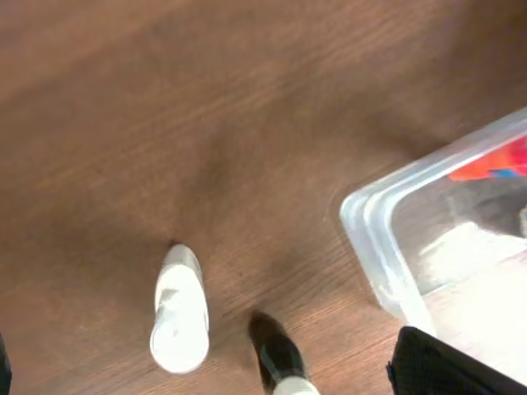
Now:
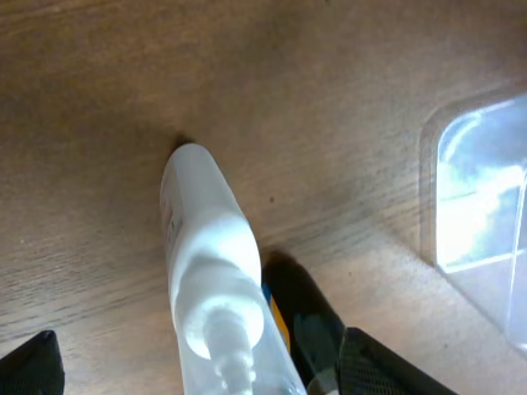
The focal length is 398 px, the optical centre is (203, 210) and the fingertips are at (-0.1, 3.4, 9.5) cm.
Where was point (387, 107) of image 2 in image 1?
[299, 201]
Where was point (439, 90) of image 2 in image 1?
[330, 185]
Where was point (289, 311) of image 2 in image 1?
[259, 347]
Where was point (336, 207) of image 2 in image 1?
[287, 273]
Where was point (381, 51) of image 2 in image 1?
[282, 170]
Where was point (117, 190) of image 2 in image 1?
[139, 283]
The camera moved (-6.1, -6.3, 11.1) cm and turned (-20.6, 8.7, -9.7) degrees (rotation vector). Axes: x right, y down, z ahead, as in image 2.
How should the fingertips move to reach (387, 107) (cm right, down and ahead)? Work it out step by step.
In image 1: (299, 201)
Lens distortion: small
With the camera's turn undone = (299, 201) rotated by (20.6, -8.7, 9.7) degrees = (254, 65)
Disparity in x = 254 − 387 = -133 px
Pixels from centre = 254 − 203 = 51 px
Depth = (focal length × move right − pixels from centre × move ahead) / disparity = (398 × (-6.1) − 51 × 11.1) / (-133) = (-2427.8 − 566.1) / (-133) = -2993.9 / (-133) = 22.5 cm
Right of the camera ≈ 10.6 cm
Down from the camera ≈ -5.9 cm
Offset = (right, down, depth) − fingertips = (10.6, -5.9, 22.5) − (-0.1, 3.4, 9.5) = (10.7, -9.3, 13.0) cm
Would closing now pinch that exact spot? no
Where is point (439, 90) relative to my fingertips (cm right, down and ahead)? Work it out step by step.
In image 1: (330, 185)
Lens distortion: small
With the camera's turn undone = (330, 185) rotated by (20.6, -8.7, 9.7) degrees = (288, 54)
Disparity in x = 288 − 439 = -151 px
Pixels from centre = 288 − 203 = 85 px
Depth = (focal length × move right − pixels from centre × move ahead) / disparity = (398 × (-6.1) − 85 × 11.1) / (-151) = (-2427.8 − 943.5) / (-151) = -3371.3 / (-151) = 22.3 cm
Right of the camera ≈ 13.4 cm
Down from the camera ≈ -6.8 cm
Offset = (right, down, depth) − fingertips = (13.4, -6.8, 22.3) − (-0.1, 3.4, 9.5) = (13.5, -10.2, 12.8) cm
Would closing now pinch that exact spot? no
